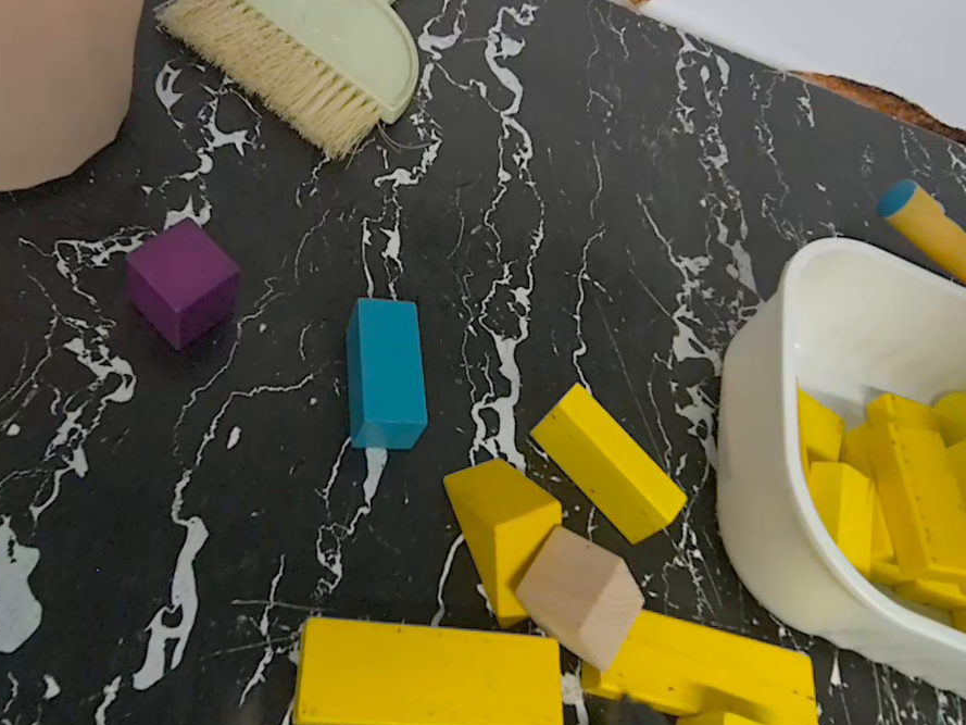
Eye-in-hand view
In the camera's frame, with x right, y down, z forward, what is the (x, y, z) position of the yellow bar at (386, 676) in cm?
(-1.7, 10.5, 23.8)
